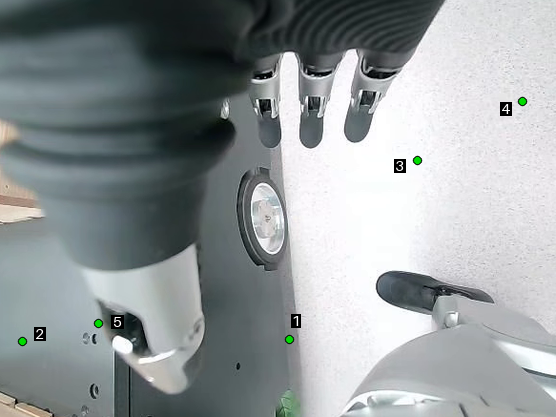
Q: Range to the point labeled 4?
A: About 55.3 centimeters from the camera.
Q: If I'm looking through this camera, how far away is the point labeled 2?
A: Its depth is about 33.2 centimeters.
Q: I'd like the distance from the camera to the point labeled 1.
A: It's 65.8 centimeters away.
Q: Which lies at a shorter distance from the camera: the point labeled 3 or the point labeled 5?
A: The point labeled 5 is closest.
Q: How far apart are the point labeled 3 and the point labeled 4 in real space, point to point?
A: 19.7 centimeters or so.
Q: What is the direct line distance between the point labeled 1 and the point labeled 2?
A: It comes to 47.4 centimeters.
